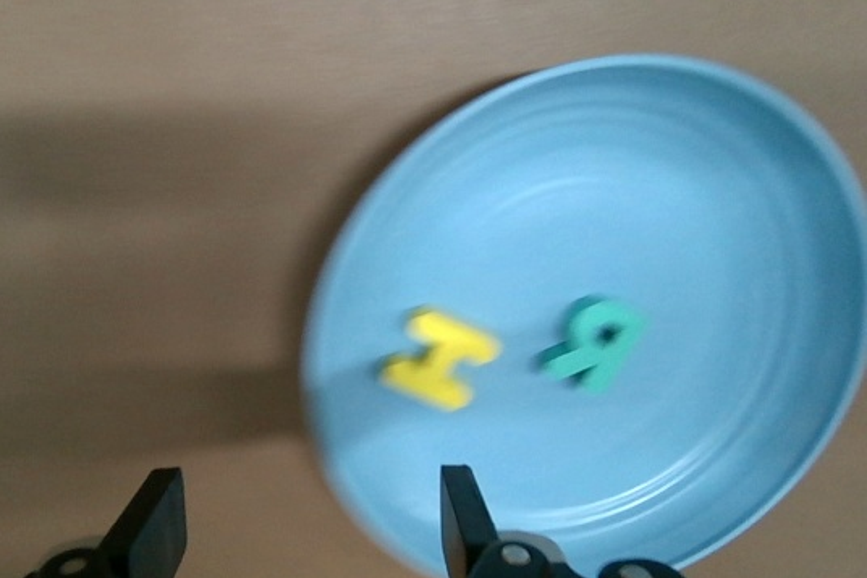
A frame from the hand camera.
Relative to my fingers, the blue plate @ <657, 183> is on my right.
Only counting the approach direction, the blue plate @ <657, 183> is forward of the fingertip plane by 0.060m.
